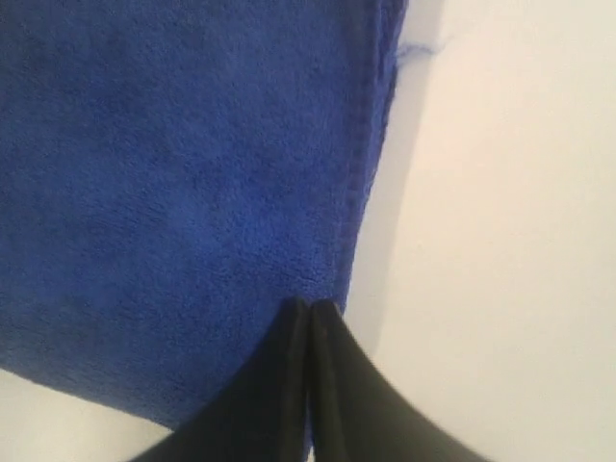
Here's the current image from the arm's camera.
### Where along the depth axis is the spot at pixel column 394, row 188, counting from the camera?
0.152 m.

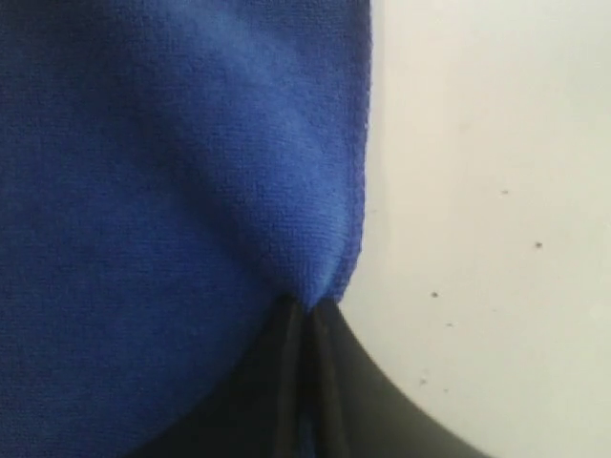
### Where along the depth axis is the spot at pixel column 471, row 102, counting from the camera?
0.143 m.

